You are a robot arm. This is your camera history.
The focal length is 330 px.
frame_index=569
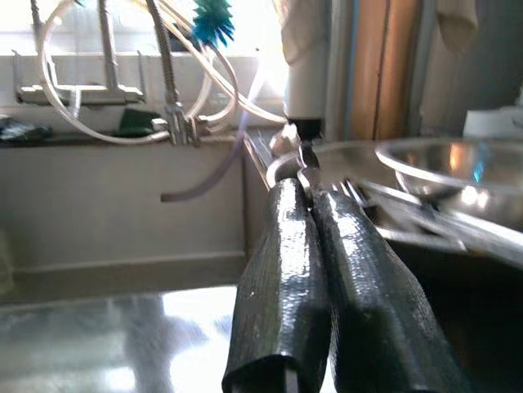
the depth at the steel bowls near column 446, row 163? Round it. Estimated at 24 centimetres.
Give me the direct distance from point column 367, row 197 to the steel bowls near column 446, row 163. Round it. Best guess: 7 centimetres.
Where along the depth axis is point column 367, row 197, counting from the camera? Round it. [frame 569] Close to 23 centimetres.
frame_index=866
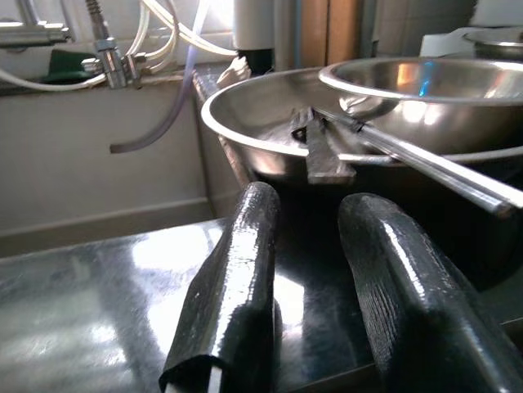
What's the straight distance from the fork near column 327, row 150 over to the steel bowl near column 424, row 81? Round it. Somewhere around 14 centimetres.
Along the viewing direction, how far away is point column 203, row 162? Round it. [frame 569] Maybe 53 centimetres.
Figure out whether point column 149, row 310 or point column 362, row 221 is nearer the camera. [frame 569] Point column 362, row 221 is closest.
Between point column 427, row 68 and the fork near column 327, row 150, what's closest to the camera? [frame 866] The fork near column 327, row 150, I think.
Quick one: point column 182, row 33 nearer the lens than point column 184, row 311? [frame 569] no
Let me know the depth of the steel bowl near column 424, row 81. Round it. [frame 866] It's 23 centimetres away.
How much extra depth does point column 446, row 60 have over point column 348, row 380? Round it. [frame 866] My estimate is 14 centimetres.
